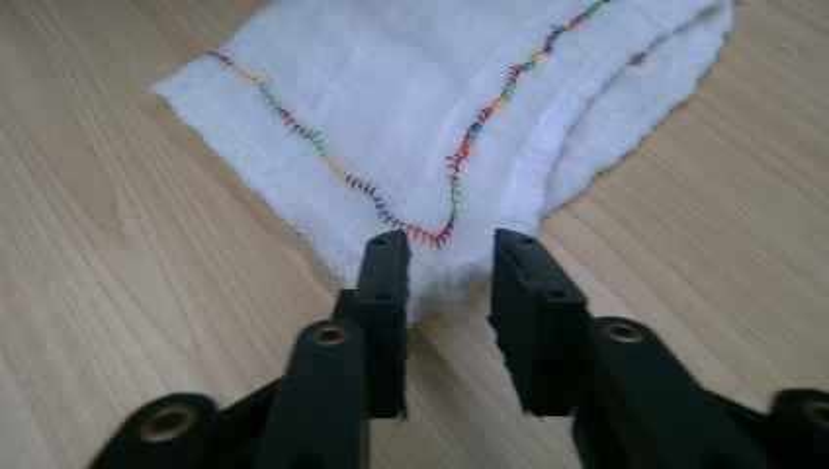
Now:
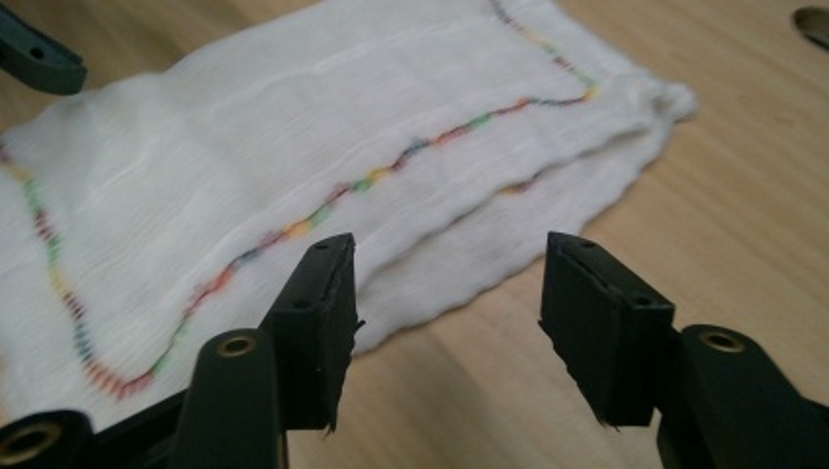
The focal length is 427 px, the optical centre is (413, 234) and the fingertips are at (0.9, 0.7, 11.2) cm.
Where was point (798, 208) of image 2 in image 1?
[795, 124]
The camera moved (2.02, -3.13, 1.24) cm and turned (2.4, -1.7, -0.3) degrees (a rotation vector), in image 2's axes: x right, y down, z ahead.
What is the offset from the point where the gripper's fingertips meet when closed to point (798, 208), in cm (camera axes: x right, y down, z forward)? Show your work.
In image 1: (795, 124)
Lens distortion: small
Corrected for the turn = (795, 124) rotated by (-2.4, 1.7, 0.3) degrees = (815, 142)
Parallax in y = 142 - 208 = -66 px
Pixels from centre = 142 - 234 = -92 px
Depth = (focal length * move down - pixels from centre * move ahead) / parallax = (427 * (-3.13) - (-92) * 1.24) / (-66) = (-1336.51 - (-114.08)) / (-66) = -1222.43 / (-66) = 18.5 cm
Right of the camera ~ 16.9 cm
Down from the camera ~ -1.1 cm
Offset = (right, down, depth) - fingertips = (16.9, -1.1, 18.5) - (0.9, 0.7, 11.2) = (16.0, -1.8, 7.3) cm
Between the fingers? no
